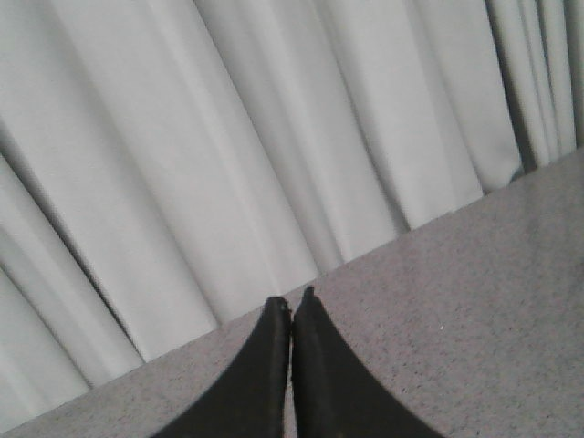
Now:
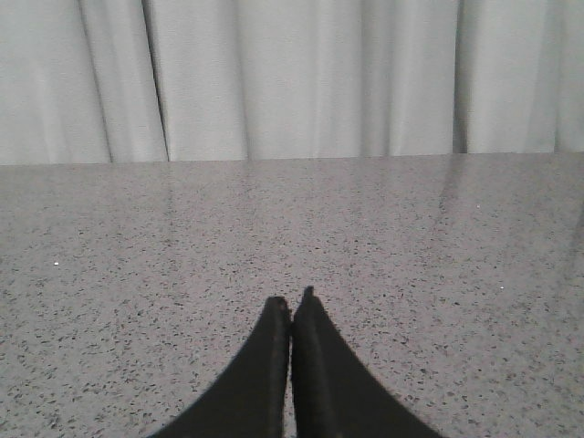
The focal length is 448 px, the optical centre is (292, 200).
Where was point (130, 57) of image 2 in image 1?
[71, 296]
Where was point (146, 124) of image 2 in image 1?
[110, 343]
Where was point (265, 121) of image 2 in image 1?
[220, 283]
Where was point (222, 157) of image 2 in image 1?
[193, 335]
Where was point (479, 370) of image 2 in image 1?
out of view
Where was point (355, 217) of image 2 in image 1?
hidden
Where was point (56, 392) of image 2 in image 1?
out of view
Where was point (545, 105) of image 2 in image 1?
[459, 163]
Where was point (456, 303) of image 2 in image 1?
out of view
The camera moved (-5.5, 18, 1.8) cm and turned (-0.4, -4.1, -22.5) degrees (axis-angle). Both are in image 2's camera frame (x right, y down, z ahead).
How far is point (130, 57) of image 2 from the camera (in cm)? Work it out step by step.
Match in image 1: (71, 296)
Lens distortion: small
Corrected for the turn = (71, 296) rotated by (0.4, 4.1, 22.5) degrees = (91, 207)
Shift in y = 207 − 57 = 150 px
Pixels from centre = 207 − 200 = 7 px
Depth = (focal length × move down − pixels from centre × move ahead) / shift = (448 × 18 − 7 × 1.8) / 150 = (8064 − 12.6) / 150 = 8051.4 / 150 = 53.7 cm
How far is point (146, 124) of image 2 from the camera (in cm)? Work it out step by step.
Match in image 1: (110, 343)
Lens distortion: small
Corrected for the turn = (110, 343) rotated by (0.4, 4.1, 22.5) degrees = (107, 264)
Shift in y = 264 − 124 = 140 px
Pixels from centre = 264 − 200 = 64 px
Depth = (focal length × move down − pixels from centre × move ahead) / shift = (448 × 18 − 64 × 1.8) / 140 = (8064 − 115.2) / 140 = 7948.8 / 140 = 56.8 cm
